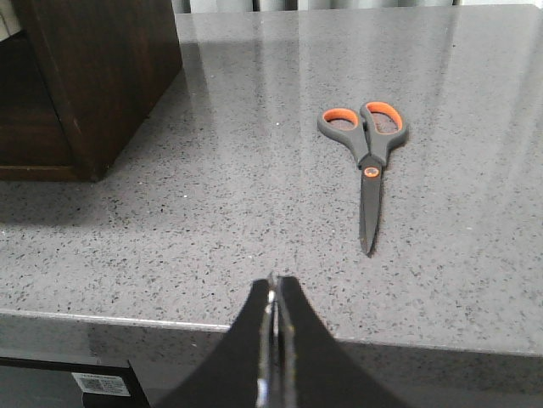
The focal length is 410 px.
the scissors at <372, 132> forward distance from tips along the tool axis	26.1 centimeters
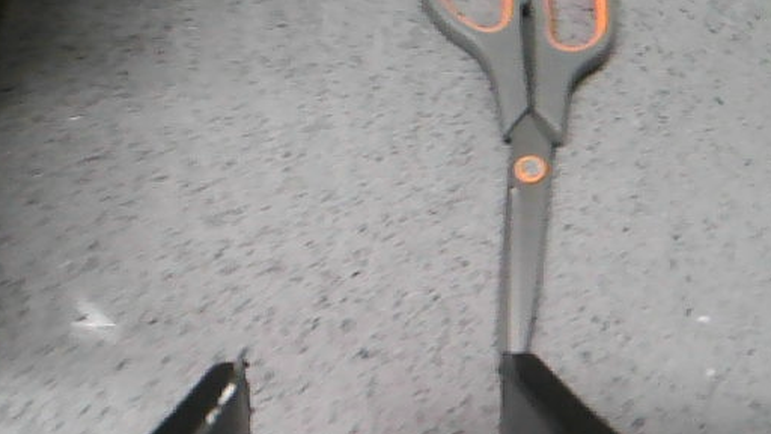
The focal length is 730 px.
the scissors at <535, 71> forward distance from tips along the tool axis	19.5 centimeters
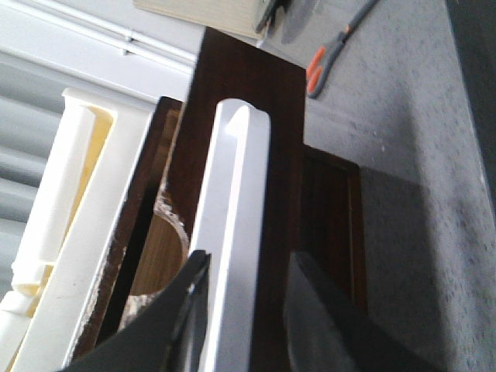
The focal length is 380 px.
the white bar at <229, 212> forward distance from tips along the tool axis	5.1 centimeters
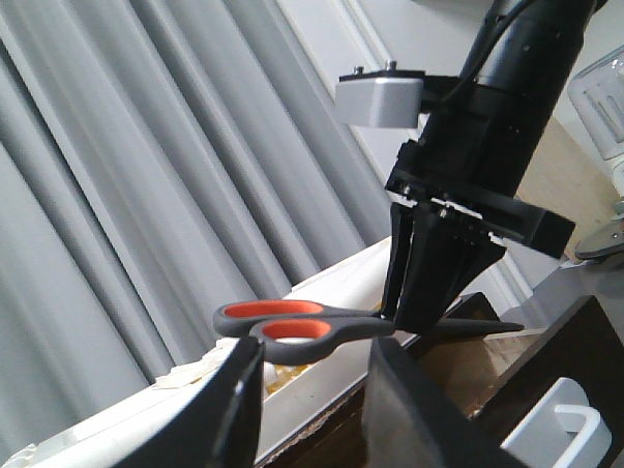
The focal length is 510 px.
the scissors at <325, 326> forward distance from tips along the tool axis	13.6 centimeters
